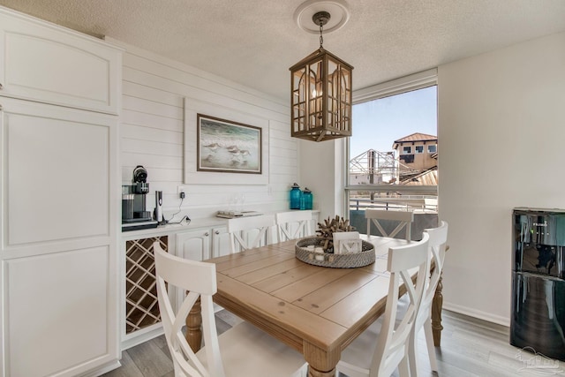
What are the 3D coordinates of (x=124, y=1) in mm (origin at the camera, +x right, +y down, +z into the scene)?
(-1096, -1302, 1771)

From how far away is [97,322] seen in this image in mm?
1753

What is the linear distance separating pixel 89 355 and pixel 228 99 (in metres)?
2.70

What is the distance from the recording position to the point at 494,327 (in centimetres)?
230

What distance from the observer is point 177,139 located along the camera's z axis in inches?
105

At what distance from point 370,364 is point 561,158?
7.82ft

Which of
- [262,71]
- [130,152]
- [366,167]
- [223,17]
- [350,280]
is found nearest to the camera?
[350,280]

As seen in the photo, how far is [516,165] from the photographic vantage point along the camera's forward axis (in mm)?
2307

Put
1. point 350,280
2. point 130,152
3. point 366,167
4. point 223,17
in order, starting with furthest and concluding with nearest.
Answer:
point 366,167
point 130,152
point 223,17
point 350,280

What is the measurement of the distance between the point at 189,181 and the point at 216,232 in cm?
66

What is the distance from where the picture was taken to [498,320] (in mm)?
2371

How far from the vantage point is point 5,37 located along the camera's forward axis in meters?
1.44

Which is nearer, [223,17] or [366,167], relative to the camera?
[223,17]

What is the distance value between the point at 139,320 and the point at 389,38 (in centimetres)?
318

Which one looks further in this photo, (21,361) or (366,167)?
(366,167)

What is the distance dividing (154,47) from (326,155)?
2426 mm

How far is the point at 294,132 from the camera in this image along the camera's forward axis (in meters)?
1.64

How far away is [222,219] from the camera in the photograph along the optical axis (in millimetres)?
2729

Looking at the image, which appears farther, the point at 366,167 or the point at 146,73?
the point at 366,167

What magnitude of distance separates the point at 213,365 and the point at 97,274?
1351mm

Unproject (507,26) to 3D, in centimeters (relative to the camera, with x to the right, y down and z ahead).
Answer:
(180, -129, 204)

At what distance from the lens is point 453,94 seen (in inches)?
104

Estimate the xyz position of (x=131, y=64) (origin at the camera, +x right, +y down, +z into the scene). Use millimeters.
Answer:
(-1389, -1148, 2348)
